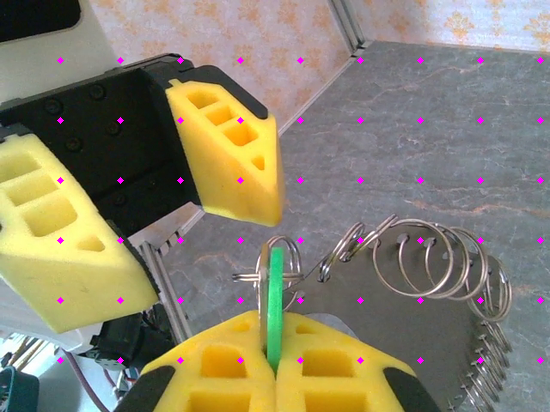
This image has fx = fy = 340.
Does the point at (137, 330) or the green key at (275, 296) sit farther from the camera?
the point at (137, 330)
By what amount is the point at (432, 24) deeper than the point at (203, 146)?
517 millimeters
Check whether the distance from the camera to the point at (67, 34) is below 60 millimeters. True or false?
false
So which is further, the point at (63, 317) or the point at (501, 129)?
the point at (501, 129)
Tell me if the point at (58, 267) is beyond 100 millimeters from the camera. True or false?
false
